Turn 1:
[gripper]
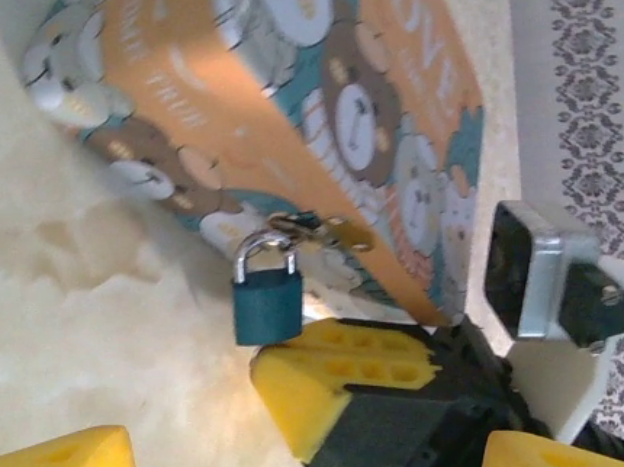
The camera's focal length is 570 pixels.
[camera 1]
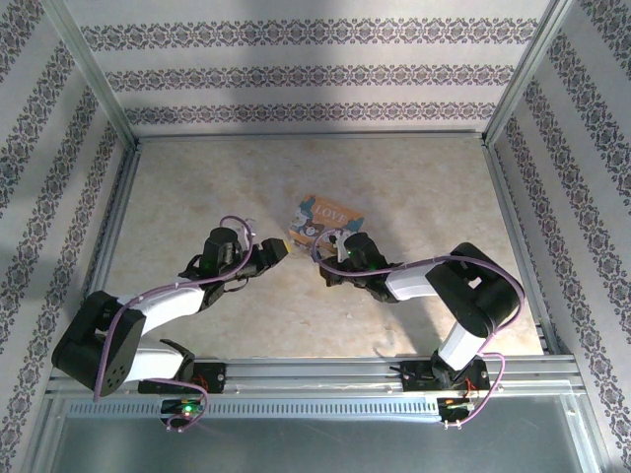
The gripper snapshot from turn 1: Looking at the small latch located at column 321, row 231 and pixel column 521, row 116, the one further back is pixel column 521, row 116.
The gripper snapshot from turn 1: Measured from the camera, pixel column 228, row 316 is twenty-two centimetres away.
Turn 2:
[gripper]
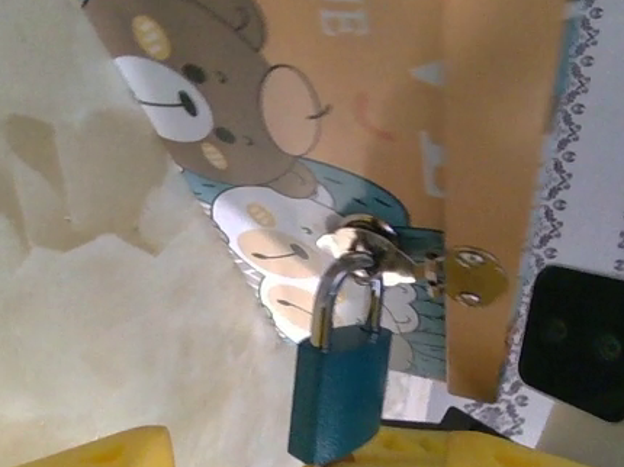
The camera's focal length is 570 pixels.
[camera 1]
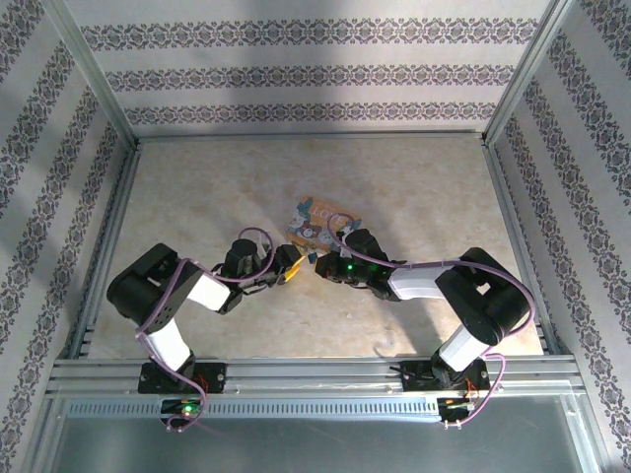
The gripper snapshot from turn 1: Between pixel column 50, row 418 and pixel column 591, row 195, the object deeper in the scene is pixel column 591, row 195.
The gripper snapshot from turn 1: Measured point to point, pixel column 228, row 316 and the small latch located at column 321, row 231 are six centimetres apart.
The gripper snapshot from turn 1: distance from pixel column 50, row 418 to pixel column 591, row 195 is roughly sixty-nine centimetres
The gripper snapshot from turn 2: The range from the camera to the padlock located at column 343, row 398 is twelve centimetres.
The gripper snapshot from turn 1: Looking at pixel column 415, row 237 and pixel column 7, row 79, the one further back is pixel column 415, row 237.
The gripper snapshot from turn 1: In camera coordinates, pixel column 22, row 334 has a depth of fifteen centimetres.
